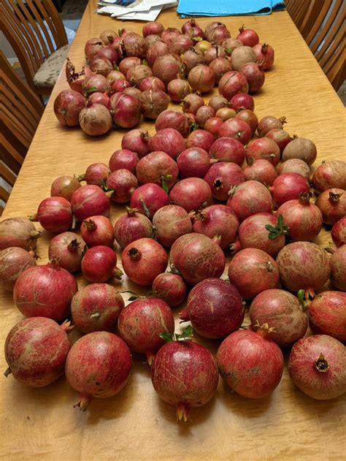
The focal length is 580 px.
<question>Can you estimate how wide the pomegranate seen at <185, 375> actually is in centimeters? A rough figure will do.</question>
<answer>9 cm</answer>
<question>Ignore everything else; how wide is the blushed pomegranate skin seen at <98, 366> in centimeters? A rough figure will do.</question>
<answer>9 cm</answer>
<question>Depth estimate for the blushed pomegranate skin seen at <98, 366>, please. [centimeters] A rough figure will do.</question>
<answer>81 cm</answer>
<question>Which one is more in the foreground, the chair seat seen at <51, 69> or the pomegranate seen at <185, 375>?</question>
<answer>the pomegranate</answer>
